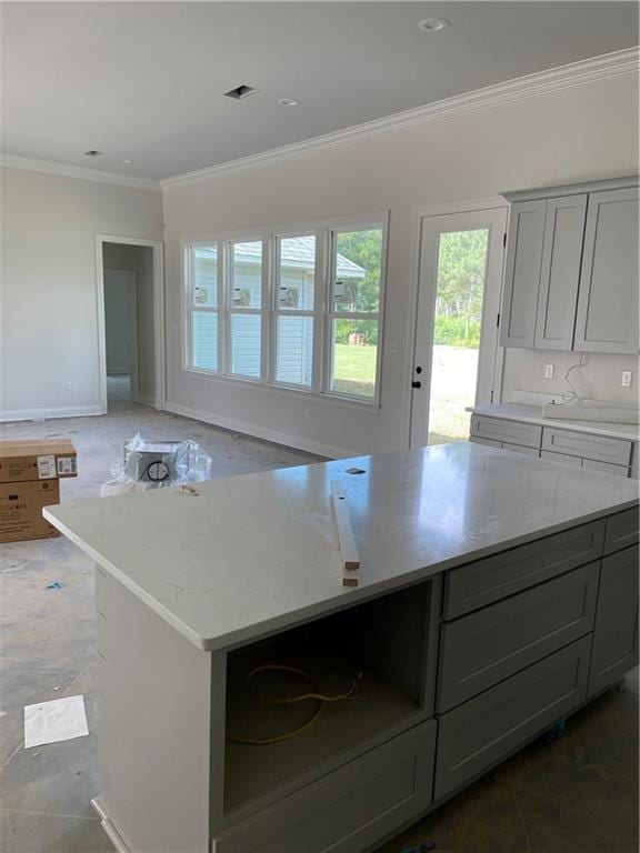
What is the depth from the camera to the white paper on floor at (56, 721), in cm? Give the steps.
Edges: (23, 728), (86, 715)
Physical span parallel to the image plane ≈ 24.0 cm
Apparent span = √((86 − 23)² + (728 − 715)²) = 64 px
Focal length ≈ 600 px
Depth = focal length × physical span ÷ apparent span = 600 × 24.0 ÷ 64 = 225.0 cm
